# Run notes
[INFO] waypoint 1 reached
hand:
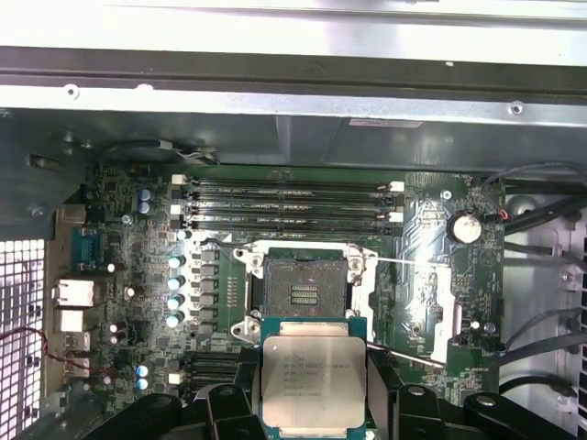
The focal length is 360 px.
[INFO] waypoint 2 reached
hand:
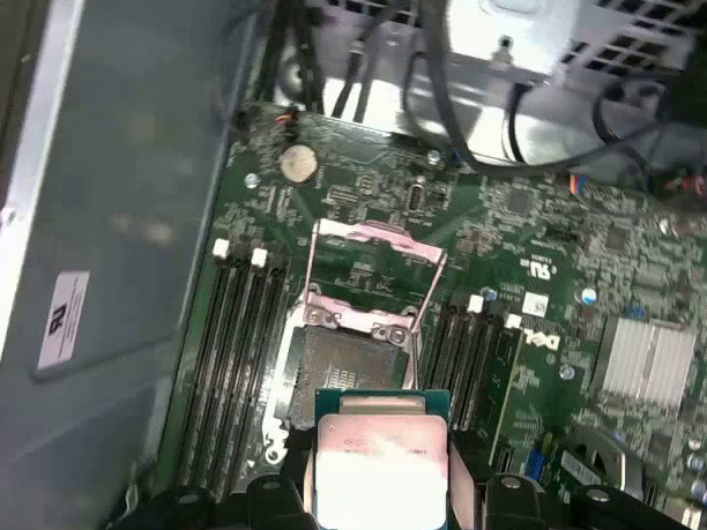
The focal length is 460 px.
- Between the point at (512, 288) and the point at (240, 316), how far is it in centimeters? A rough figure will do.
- 16 centimeters
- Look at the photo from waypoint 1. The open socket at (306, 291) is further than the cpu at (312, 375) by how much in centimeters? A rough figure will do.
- 11 centimeters
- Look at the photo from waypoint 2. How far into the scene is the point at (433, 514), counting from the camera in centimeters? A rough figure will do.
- 14 centimeters
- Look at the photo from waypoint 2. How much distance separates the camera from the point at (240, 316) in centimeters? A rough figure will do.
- 26 centimeters
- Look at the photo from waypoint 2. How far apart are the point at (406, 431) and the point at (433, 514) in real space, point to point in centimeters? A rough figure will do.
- 3 centimeters
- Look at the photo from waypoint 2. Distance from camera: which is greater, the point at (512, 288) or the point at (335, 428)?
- the point at (512, 288)
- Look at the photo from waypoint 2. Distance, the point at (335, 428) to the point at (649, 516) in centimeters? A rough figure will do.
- 9 centimeters
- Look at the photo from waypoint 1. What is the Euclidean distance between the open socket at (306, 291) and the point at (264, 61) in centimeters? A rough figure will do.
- 18 centimeters
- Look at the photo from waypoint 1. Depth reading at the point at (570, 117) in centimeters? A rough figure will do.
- 11 centimeters
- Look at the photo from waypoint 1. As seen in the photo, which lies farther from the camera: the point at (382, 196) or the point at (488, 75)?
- the point at (382, 196)
